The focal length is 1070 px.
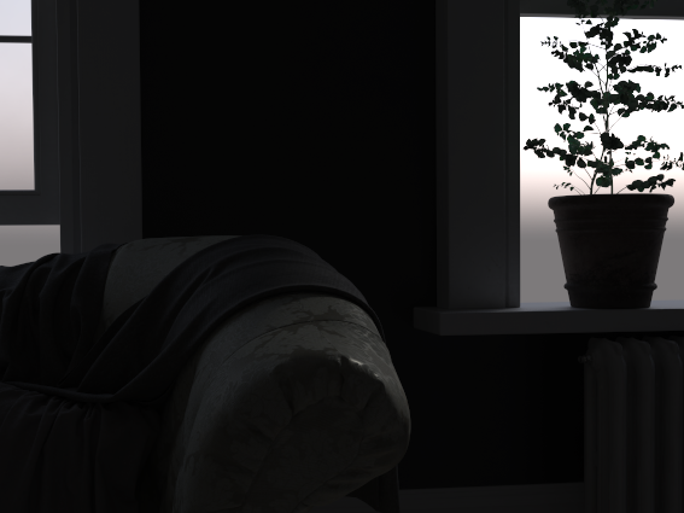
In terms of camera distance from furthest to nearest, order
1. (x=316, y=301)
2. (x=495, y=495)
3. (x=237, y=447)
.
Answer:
(x=495, y=495), (x=316, y=301), (x=237, y=447)

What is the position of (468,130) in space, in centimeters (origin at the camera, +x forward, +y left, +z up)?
(332, -39, 38)

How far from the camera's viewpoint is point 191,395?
1984mm

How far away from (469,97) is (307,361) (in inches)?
71.9

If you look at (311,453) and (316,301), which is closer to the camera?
(311,453)

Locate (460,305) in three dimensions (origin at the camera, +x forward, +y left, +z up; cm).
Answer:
(332, -36, -15)

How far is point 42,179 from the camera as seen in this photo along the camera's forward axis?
10.3ft

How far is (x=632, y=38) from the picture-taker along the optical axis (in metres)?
3.31

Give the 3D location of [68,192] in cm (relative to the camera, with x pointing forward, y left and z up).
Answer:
(311, 81, 19)

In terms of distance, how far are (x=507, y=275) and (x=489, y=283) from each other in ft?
0.28

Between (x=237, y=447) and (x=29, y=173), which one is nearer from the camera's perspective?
(x=237, y=447)

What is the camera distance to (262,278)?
2.09 meters

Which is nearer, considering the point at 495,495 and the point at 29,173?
the point at 29,173

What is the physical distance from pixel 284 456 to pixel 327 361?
0.16 metres

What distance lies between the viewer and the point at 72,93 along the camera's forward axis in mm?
3131

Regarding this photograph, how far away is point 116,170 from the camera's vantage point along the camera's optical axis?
3112 millimetres

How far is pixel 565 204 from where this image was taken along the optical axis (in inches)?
129

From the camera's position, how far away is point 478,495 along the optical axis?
347 cm

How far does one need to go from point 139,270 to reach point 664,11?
6.66 feet

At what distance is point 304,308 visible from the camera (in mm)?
1943

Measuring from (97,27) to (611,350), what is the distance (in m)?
1.78

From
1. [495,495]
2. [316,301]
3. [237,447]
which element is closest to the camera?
[237,447]

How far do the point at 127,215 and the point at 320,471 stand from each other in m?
1.63
